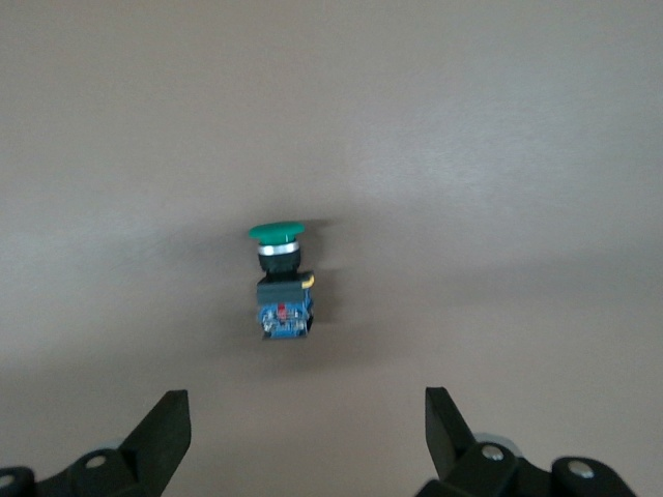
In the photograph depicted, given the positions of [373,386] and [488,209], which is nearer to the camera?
[488,209]

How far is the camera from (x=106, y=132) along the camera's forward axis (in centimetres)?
30.5

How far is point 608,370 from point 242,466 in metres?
0.29

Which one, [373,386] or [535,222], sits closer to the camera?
[535,222]

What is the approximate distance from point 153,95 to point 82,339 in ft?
0.68

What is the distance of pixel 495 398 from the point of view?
301 millimetres

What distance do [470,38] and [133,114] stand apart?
0.820 feet

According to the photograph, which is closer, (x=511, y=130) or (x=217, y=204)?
(x=511, y=130)

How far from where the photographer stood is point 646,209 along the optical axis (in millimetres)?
272

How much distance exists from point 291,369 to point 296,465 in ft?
0.27

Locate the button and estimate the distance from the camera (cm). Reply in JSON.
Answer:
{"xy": [281, 281], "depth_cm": 28.5}

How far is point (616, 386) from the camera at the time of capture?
291 mm

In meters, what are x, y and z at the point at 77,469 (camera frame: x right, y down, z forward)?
(-0.065, 0.056, 0.100)

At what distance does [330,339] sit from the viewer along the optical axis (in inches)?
12.17

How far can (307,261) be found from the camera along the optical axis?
11.93 inches

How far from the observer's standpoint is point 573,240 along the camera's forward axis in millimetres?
280

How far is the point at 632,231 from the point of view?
275mm

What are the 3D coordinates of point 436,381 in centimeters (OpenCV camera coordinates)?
(7.8, 10.0, 30.5)
